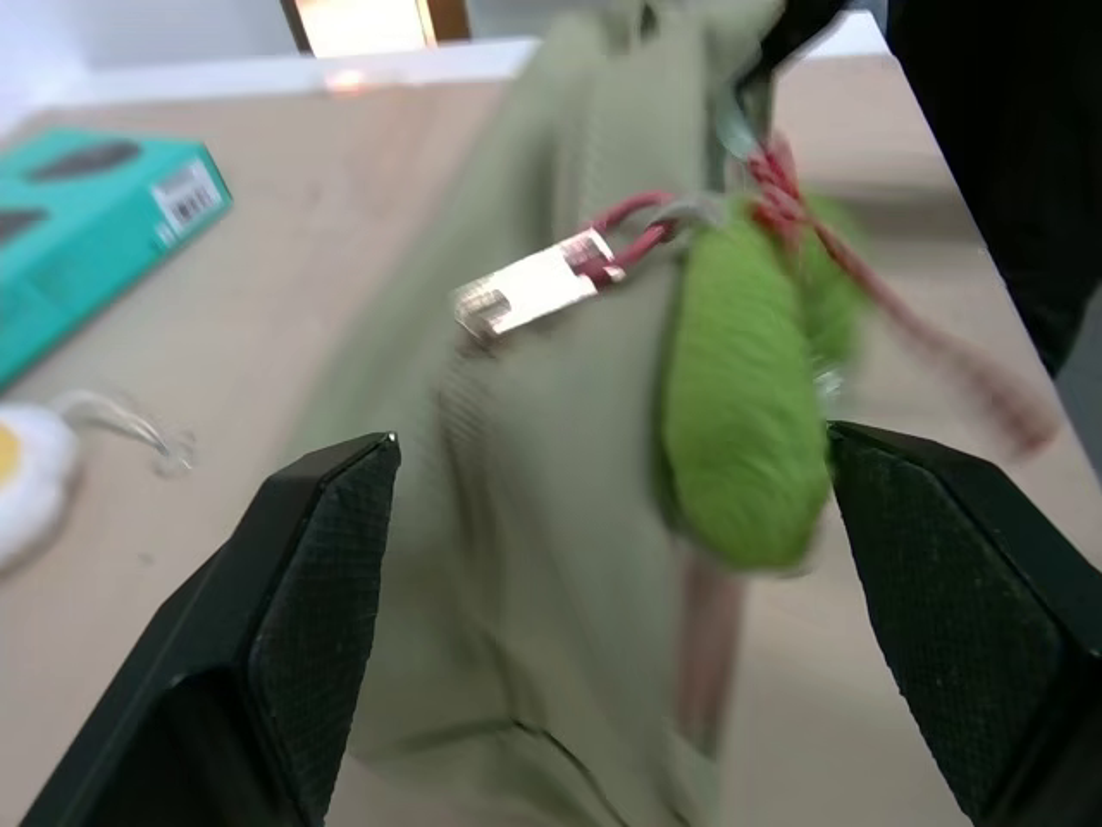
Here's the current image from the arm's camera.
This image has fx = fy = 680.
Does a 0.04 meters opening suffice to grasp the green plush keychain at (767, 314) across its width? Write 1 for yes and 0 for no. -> 1
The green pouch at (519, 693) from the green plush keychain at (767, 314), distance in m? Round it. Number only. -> 0.08
